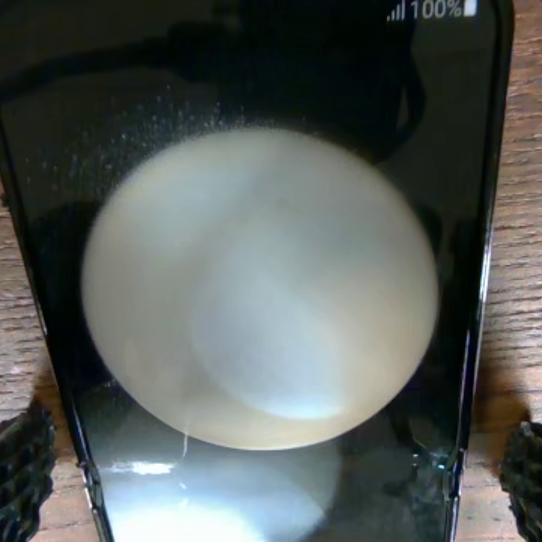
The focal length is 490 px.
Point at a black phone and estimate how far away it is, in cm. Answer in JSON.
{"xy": [115, 77], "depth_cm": 7.1}
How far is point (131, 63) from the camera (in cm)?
7.0
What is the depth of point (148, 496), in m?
0.099
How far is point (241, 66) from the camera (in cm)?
7.0
